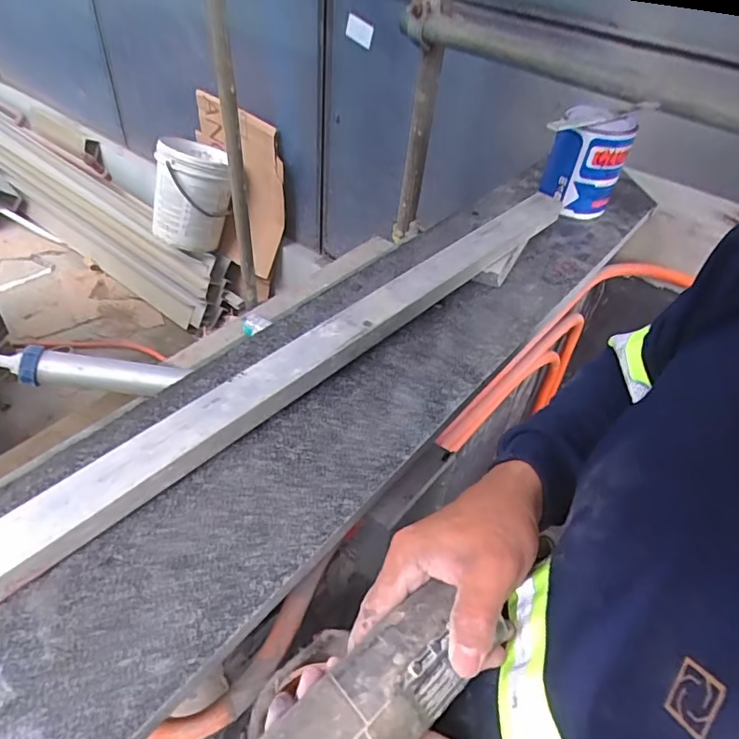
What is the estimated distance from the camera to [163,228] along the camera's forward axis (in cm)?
225.5

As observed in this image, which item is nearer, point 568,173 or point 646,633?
point 646,633

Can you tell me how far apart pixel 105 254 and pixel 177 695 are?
272.1 centimetres

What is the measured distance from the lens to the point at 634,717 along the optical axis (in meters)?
0.218

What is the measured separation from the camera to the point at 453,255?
597mm

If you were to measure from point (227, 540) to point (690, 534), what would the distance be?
0.932 ft

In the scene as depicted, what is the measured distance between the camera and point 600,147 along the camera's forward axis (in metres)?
0.724

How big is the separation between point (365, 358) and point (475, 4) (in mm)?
1116

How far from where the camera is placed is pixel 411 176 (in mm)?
1357

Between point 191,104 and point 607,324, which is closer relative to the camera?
point 607,324

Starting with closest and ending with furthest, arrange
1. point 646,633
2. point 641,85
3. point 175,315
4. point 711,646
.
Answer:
1. point 711,646
2. point 646,633
3. point 641,85
4. point 175,315

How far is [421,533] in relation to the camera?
321mm

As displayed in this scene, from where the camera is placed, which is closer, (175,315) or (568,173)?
(568,173)

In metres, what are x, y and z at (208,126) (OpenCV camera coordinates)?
(-0.740, -1.118, 2.450)

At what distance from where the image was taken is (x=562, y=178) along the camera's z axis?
75.8cm

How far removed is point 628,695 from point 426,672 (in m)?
0.101

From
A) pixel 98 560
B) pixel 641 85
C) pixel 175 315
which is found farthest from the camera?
pixel 175 315

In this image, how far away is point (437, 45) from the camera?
114.3 centimetres

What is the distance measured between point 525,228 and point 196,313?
74.97 inches

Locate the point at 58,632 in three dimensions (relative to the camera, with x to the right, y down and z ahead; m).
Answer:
(-0.190, 0.160, 0.324)

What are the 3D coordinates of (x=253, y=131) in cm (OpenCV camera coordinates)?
(-47.1, -96.6, 215.8)

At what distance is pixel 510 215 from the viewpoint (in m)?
0.671

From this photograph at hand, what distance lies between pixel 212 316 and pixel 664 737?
2.305 m
